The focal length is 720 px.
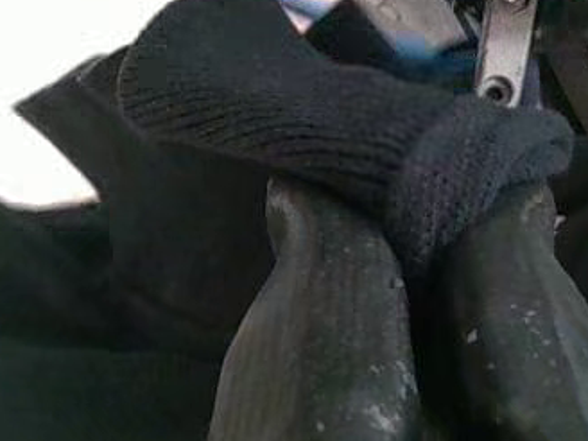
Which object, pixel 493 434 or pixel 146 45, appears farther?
pixel 146 45

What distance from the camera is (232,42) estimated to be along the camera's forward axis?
10.8cm

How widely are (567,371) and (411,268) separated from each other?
0.059 feet

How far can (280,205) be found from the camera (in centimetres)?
8.1

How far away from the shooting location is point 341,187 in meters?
0.08

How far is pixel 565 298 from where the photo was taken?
2.52 inches

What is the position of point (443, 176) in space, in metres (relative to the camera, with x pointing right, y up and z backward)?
(0.015, 0.004, -0.071)

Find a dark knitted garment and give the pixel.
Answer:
(124, 309)

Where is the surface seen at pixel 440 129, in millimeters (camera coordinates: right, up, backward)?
(15, 10, -74)

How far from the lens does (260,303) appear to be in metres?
0.07

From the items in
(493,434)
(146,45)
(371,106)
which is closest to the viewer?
(493,434)

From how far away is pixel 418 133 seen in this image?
0.07 meters

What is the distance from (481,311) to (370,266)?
0.035 feet

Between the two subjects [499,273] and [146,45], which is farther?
[146,45]

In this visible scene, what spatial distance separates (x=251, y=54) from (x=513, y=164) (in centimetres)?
4.4

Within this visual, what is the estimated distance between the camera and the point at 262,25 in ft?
0.38

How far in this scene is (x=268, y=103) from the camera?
3.42 inches
